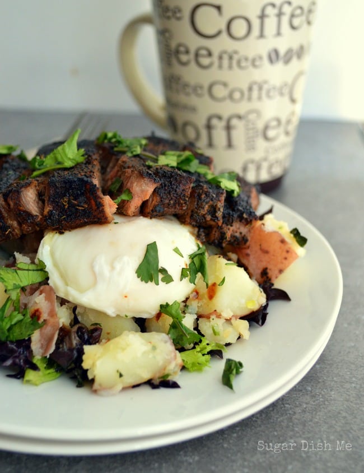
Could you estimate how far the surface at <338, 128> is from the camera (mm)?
682 millimetres
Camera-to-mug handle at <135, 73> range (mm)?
550 millimetres
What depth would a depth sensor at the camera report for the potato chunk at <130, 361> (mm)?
316 millimetres
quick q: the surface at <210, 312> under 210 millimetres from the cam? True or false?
false
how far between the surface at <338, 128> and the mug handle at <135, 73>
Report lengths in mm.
210 millimetres
